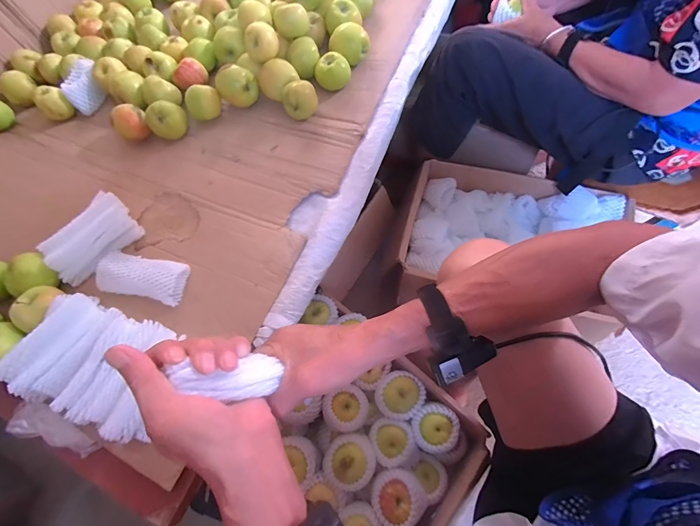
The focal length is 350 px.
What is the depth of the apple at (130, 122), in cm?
60.8
